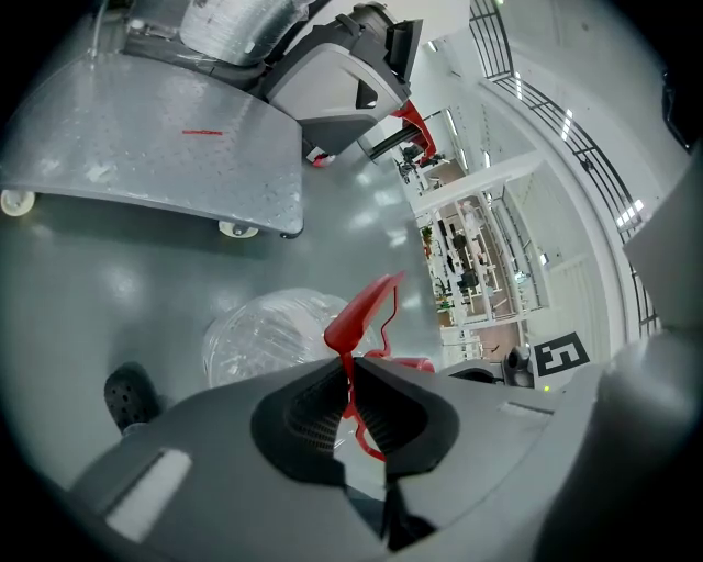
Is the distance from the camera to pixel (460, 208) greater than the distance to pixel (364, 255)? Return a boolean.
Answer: True
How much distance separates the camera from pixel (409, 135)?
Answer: 1.50 m
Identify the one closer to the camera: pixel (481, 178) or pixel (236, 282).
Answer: Pixel (236, 282)
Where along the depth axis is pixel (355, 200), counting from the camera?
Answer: 1.20 m
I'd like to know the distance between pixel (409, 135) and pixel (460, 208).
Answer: 1.45 m
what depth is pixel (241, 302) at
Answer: 0.46 m
